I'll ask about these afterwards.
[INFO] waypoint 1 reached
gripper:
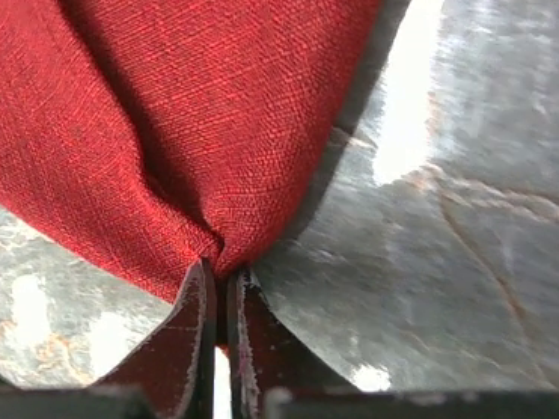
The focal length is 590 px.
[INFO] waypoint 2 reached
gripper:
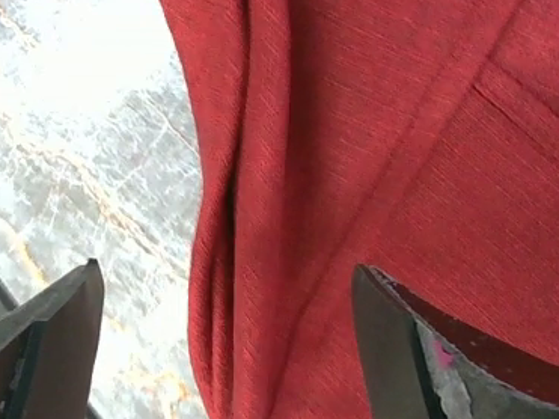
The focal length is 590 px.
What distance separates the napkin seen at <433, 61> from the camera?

190 millimetres

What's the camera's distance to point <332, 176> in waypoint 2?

201 millimetres

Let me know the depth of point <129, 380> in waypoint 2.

238 millimetres

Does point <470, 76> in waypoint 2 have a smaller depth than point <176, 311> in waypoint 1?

no

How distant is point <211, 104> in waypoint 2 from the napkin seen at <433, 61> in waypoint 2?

72 millimetres

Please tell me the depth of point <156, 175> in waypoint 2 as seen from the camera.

213 millimetres

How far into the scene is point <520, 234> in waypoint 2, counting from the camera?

200 millimetres

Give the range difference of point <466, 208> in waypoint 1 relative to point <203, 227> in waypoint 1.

-29 millimetres

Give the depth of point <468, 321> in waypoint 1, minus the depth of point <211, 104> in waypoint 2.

-56 millimetres

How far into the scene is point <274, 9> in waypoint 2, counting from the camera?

166 millimetres

